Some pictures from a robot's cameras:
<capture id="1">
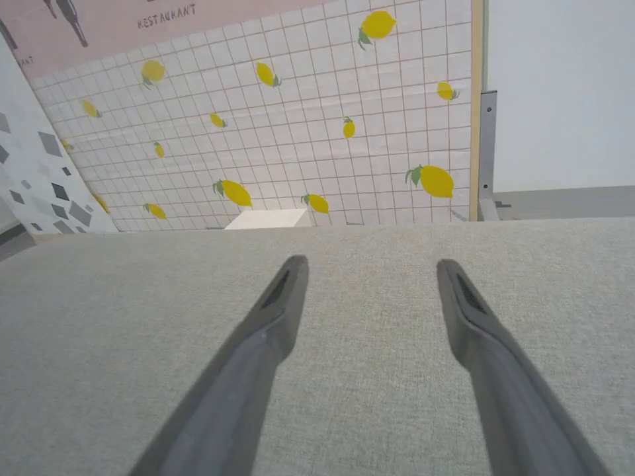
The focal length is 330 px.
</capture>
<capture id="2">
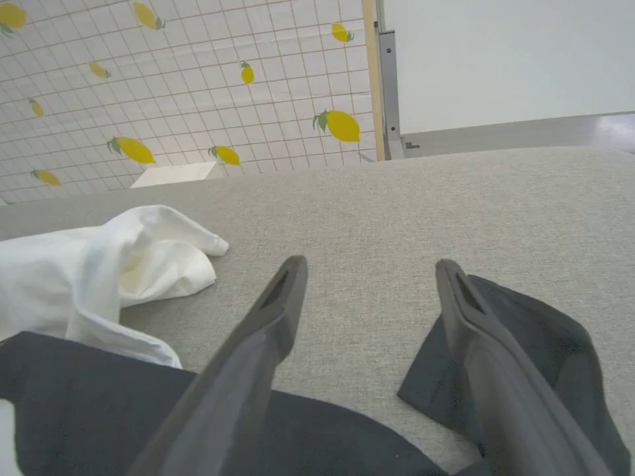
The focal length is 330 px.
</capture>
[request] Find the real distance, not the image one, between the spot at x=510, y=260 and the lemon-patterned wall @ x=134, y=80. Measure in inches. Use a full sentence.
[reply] Between the spot at x=510, y=260 and the lemon-patterned wall @ x=134, y=80, the distance is 37.6 inches.
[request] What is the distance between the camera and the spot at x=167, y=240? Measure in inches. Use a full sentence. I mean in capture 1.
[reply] Seen from the camera, the spot at x=167, y=240 lies at a depth of 17.8 inches.
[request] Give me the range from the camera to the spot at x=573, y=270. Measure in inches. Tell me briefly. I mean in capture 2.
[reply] The depth of the spot at x=573, y=270 is 8.4 inches.
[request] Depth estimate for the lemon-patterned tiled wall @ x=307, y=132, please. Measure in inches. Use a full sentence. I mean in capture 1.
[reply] The z-distance from the camera to the lemon-patterned tiled wall @ x=307, y=132 is 33.6 inches.
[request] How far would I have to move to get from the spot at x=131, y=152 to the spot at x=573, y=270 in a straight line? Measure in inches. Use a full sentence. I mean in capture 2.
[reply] distance from the spot at x=131, y=152 to the spot at x=573, y=270 is roughly 43.2 inches
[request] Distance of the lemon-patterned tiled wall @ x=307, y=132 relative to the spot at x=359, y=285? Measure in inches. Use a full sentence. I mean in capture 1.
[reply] Taking depth into account, the spot at x=359, y=285 and the lemon-patterned tiled wall @ x=307, y=132 are 26.0 inches apart.
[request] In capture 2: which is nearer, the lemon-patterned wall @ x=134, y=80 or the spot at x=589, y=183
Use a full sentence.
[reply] For the lemon-patterned wall @ x=134, y=80 versus the spot at x=589, y=183, closer to the camera is the spot at x=589, y=183.
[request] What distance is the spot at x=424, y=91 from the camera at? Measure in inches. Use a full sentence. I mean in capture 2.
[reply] The distance from the camera to the spot at x=424, y=91 is 36.9 inches.
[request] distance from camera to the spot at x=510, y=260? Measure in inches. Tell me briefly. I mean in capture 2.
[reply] The depth at the spot at x=510, y=260 is 9.0 inches.
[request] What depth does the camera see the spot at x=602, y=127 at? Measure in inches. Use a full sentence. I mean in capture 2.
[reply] The distance from the camera to the spot at x=602, y=127 is 36.9 inches.
